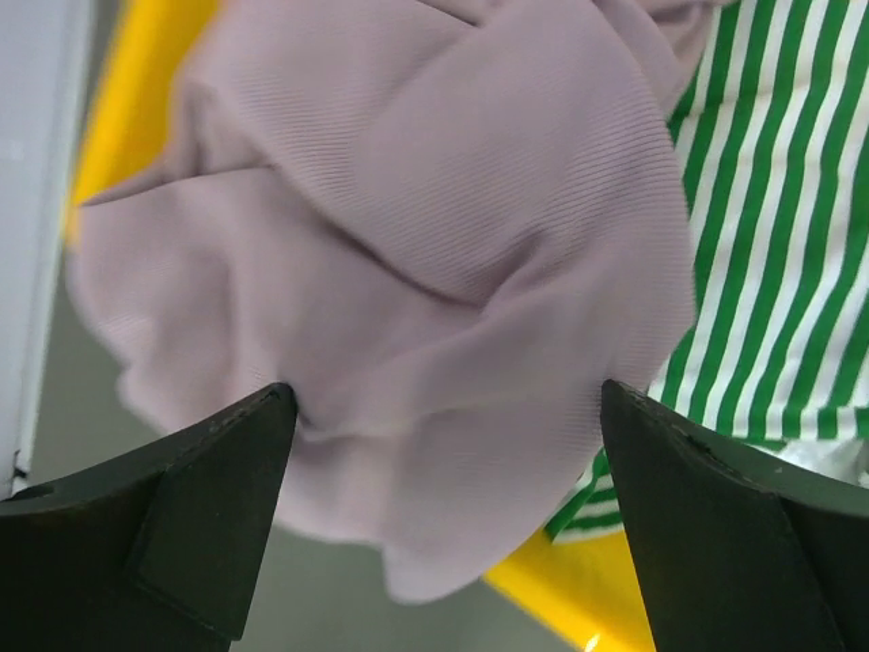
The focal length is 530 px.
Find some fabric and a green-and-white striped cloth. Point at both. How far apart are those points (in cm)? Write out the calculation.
Fabric: pixel (409, 211), depth ≈ 13.8 cm
Green-and-white striped cloth: pixel (770, 121), depth ≈ 15.1 cm
Gap across the image ≈ 10.7 cm
Depth gap = 15.1 - 13.8 = 1.3 cm
Total distance = √(gap across the image² + depth gap²) = √(10.7² + 1.3²) = 10.8 cm
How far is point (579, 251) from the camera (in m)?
0.132
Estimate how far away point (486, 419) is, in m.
0.143
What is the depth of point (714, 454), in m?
0.092
